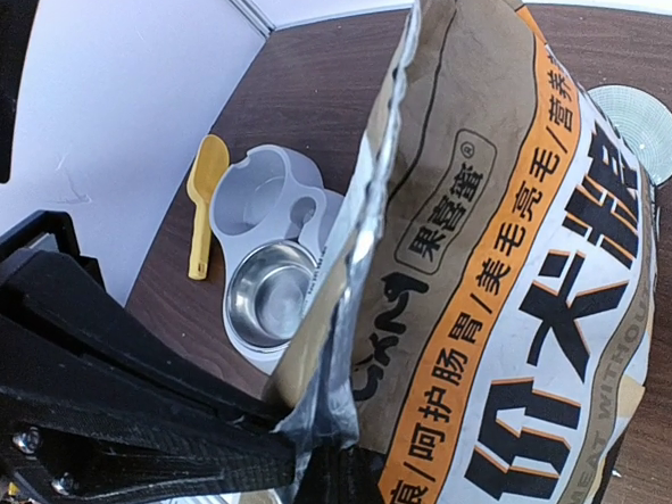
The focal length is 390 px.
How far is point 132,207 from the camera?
651 millimetres

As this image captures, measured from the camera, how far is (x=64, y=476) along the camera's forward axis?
69mm

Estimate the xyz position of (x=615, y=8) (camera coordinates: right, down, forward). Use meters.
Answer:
(0.366, -0.320, 0.342)

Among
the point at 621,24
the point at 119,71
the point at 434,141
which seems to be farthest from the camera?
the point at 119,71

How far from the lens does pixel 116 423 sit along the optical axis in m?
0.061

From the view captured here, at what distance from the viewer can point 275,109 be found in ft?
1.973

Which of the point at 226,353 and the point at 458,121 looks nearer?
the point at 458,121

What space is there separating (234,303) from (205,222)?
0.566 ft

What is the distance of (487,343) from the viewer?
109 mm

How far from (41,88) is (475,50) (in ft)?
2.223

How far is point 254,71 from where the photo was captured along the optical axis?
0.701 meters

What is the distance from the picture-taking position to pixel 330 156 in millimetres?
492

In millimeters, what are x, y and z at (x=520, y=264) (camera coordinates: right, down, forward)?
(56, 4, 109)

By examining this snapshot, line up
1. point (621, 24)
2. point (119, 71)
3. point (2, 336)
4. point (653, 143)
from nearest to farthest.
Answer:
point (2, 336) < point (653, 143) < point (621, 24) < point (119, 71)

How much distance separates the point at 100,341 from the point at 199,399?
0.025 m

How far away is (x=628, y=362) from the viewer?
121 millimetres

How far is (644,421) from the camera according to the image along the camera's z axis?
0.215 meters

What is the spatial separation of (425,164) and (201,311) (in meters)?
0.481

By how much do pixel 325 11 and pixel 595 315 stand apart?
73.4cm

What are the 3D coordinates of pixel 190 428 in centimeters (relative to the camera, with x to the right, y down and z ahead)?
(-2.9, 3.5, 6.7)

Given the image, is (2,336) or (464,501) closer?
(2,336)

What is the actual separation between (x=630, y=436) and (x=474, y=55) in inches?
11.89

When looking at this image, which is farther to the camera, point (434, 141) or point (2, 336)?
point (434, 141)
